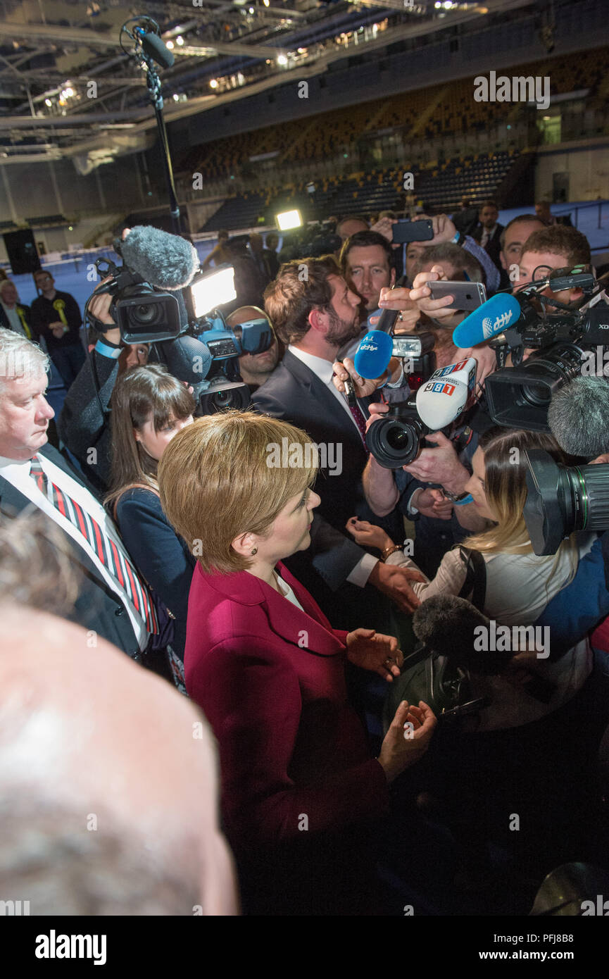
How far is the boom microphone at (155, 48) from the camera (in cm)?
210.0
